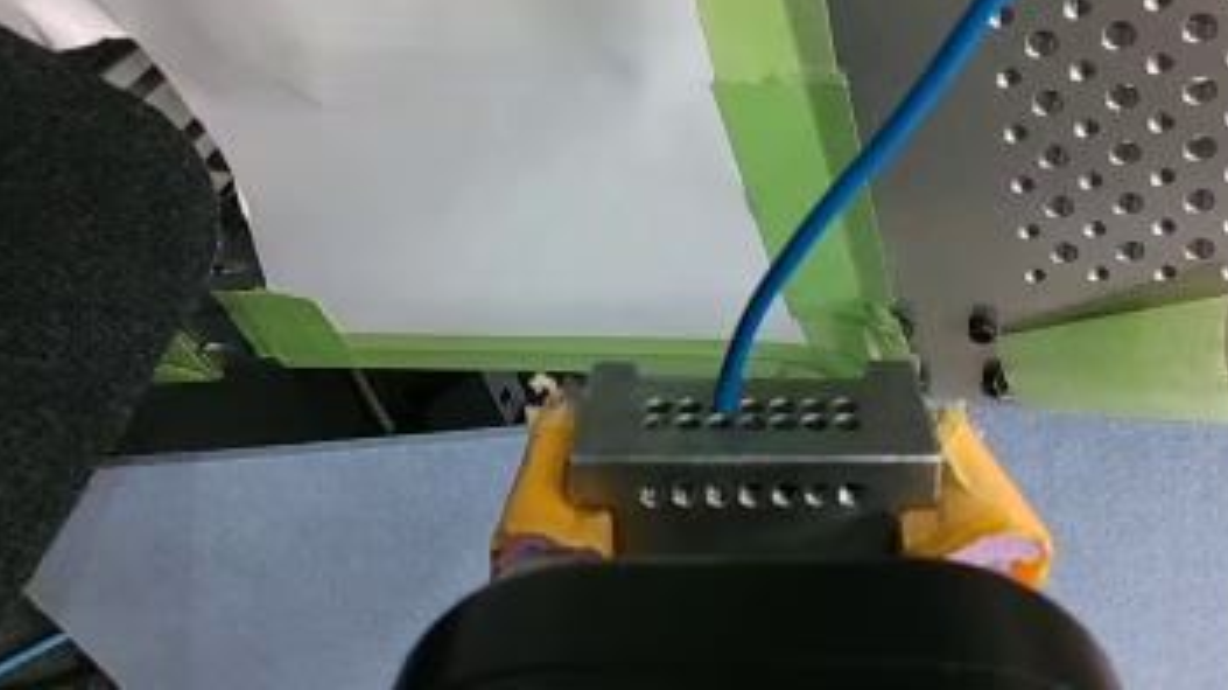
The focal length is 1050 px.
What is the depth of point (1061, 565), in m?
0.472
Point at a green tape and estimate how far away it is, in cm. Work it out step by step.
Position in the image: (1131, 366)
Edge pixels: (1013, 389), (1224, 360)
Size in the image = √((1224 - 1013)² + (389 - 360)²) = 213 px
Actual size ≈ 7.2 cm
Distance = focal length × actual size / size in the image = 1050 × 7.2 / 213 = 35.5 cm
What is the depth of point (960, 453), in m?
0.124
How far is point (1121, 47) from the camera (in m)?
0.290
